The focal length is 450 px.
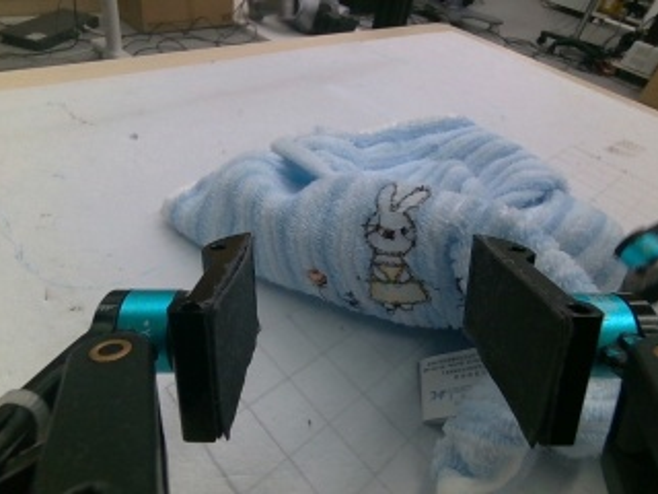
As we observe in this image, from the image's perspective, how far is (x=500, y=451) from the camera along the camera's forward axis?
0.13 m

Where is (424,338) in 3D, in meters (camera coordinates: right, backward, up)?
(0.043, -0.205, -0.042)

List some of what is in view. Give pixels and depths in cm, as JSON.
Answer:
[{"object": "small white label", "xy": [451, 387], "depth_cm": 18.0}, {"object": "printed rabbit", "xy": [387, 248], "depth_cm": 17.8}]

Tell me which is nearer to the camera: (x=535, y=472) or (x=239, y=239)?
(x=239, y=239)

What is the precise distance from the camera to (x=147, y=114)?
31.2cm

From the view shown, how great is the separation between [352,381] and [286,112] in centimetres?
23.9

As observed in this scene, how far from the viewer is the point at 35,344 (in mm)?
167

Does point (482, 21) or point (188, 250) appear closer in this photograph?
point (188, 250)

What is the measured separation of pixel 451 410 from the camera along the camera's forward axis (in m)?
0.17

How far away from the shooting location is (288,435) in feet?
0.52

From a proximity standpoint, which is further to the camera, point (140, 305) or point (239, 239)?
point (239, 239)

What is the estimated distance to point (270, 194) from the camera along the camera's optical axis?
19.8cm

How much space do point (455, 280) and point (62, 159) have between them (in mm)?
229

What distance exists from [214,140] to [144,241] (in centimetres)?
10.8

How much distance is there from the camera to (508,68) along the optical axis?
0.55m

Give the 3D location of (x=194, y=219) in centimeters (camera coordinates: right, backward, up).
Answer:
(-6.6, -21.6, 1.4)

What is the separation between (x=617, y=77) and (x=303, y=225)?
3.62 m

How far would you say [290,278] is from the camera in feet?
0.65
